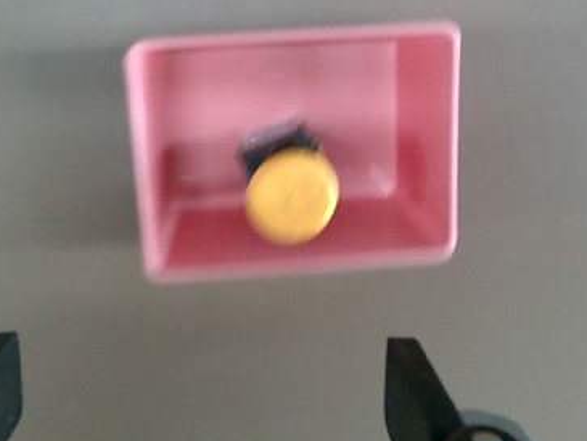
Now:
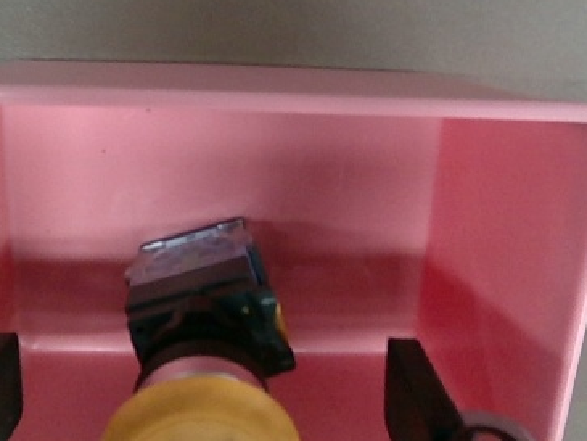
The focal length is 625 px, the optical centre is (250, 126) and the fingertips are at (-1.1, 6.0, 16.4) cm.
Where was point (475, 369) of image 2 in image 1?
[422, 183]
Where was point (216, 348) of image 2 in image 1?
[295, 148]
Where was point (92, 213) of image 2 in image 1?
[214, 122]
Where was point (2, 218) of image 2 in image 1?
[169, 129]
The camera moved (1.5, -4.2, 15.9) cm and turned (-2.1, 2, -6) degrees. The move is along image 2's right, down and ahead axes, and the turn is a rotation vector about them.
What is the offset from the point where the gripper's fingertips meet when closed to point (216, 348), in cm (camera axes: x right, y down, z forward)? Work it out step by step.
Match in image 1: (295, 148)
Lens distortion: small
With the camera's turn undone = (295, 148) rotated by (2.1, -2, 6) degrees = (272, 129)
Parallax in y = 129 - 348 = -219 px
Pixels from centre = 129 - 126 = 3 px
Depth = (focal length · move down - pixels from centre · move ahead) / parallax = (625 · (-4.2) - 3 · 15.9) / (-219) = (-2625 - 47.7) / (-219) = -2672.7 / (-219) = 12.2 cm
Right of the camera = (x - centre x) · depth / focal length = (216 - 250) · 12.2 / 625 = -0.7 cm
Down from the camera = (y - centre y) · depth / focal length = (348 - 126) · 12.2 / 625 = 4.3 cm
From the fingertips = (right, down, depth) - fingertips = (-0.7, 4.3, 12.2) - (-1.1, 6.0, 16.4) = (0.4, -1.7, -4.2) cm
Between the fingers? no
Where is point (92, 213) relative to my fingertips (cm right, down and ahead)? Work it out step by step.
Match in image 1: (214, 122)
Lens distortion: small
With the camera's turn undone = (214, 122) rotated by (2.1, -2, 6) degrees = (194, 94)
Parallax in y = 94 - 213 = -119 px
Pixels from centre = 94 - 126 = -32 px
Depth = (focal length · move down - pixels from centre · move ahead) / parallax = (625 · (-4.2) - (-32) · 15.9) / (-119) = (-2625 - (-508.8)) / (-119) = -2116.2 / (-119) = 17.8 cm
Right of the camera = (x - centre x) · depth / focal length = (92 - 250) · 17.8 / 625 = -4.5 cm
Down from the camera = (y - centre y) · depth / focal length = (213 - 126) · 17.8 / 625 = 2.5 cm
From the fingertips = (right, down, depth) - fingertips = (-4.5, 2.5, 17.8) - (-1.1, 6.0, 16.4) = (-3.4, -3.5, 1.4) cm
Between the fingers? no
